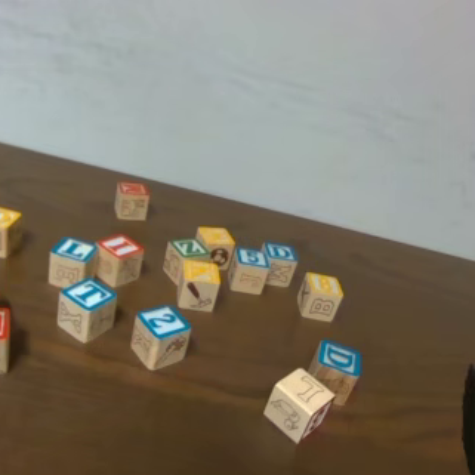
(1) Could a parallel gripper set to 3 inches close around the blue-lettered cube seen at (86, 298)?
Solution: Yes
